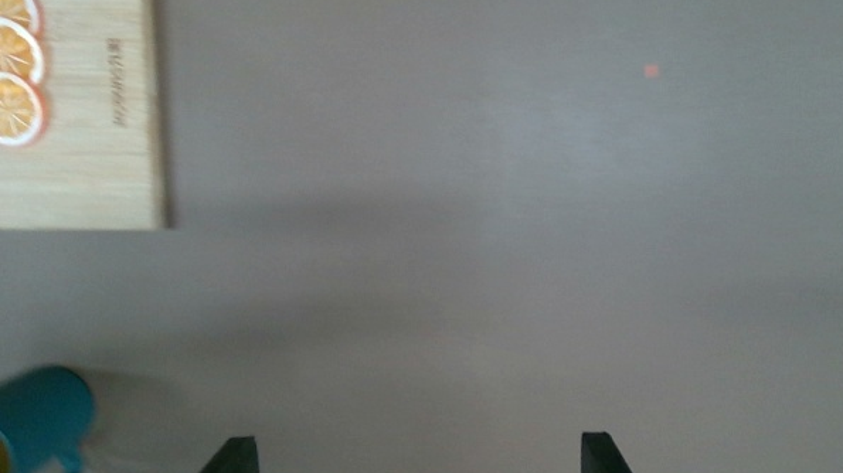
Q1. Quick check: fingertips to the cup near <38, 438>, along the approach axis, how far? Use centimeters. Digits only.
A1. 25.4

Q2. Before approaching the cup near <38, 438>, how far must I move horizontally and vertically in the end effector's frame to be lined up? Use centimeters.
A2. left 31.6, down 12.3

